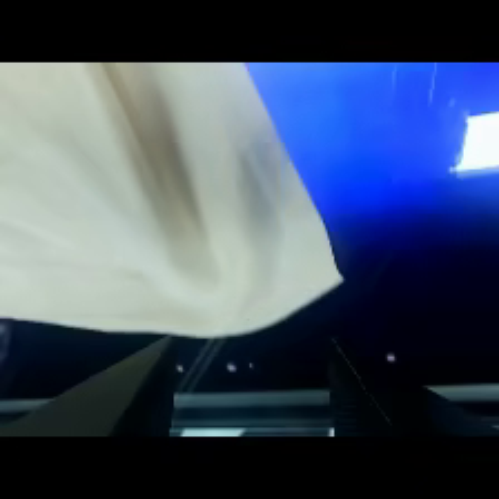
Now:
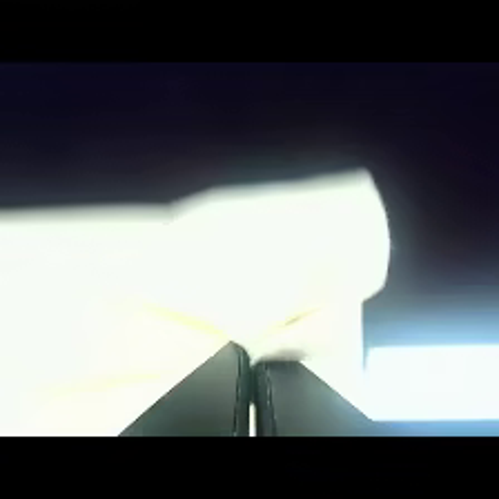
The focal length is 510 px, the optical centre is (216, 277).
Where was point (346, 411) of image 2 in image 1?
on the gripper
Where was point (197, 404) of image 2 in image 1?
on the gripper
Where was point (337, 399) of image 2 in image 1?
on the gripper
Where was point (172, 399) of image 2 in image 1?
on the gripper
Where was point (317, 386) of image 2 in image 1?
on the gripper
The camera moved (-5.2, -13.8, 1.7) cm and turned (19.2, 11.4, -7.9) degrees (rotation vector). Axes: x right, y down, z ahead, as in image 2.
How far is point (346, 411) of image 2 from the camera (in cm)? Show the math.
In image 1: it moves with the camera, so can't triangulate
Depth by eye: about 11.2 cm
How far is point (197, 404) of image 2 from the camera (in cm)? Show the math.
In image 1: it moves with the camera, so can't triangulate
Depth by eye: about 11.4 cm
